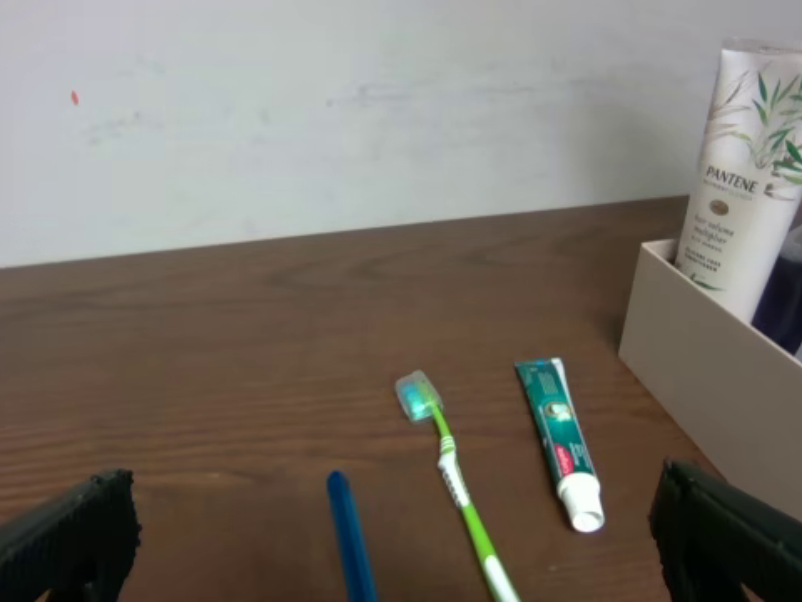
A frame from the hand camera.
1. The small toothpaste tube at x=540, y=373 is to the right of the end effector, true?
yep
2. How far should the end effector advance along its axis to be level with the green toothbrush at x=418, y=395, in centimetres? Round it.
23 cm
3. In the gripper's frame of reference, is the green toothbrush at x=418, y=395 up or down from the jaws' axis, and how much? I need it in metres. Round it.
down by 0.14 m
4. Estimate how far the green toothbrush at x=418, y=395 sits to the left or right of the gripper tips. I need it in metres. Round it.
right by 0.02 m
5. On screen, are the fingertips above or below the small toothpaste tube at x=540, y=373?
below
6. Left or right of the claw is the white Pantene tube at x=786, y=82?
right
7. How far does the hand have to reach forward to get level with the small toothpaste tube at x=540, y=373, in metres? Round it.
0.24 m
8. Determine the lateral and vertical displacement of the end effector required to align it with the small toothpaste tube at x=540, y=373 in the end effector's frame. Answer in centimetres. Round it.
right by 11 cm, then down by 13 cm
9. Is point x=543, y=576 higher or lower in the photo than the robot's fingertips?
lower
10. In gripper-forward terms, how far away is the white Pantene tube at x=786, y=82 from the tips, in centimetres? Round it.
21 cm
